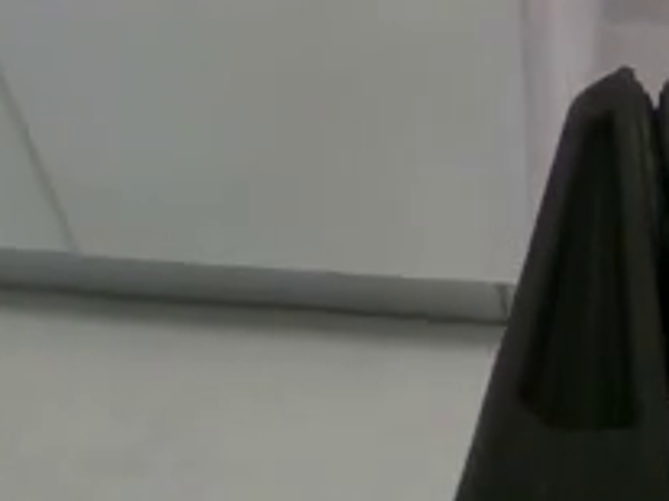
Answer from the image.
Question: Am I right that pixel column 43, row 30 is closer to the camera than pixel column 211, row 298, or not?
Answer: yes

Question: In this picture, how far from the camera is pixel column 182, row 263? No need to be exact.
Answer: About 1.02 meters.

Question: Estimate the distance that separates pixel column 185, row 360 and pixel column 211, row 298. No need to be exact.
Answer: Around 0.07 meters.

Question: Say the depth of pixel column 88, row 189. No need to be exact.
Answer: 0.91 meters, roughly.

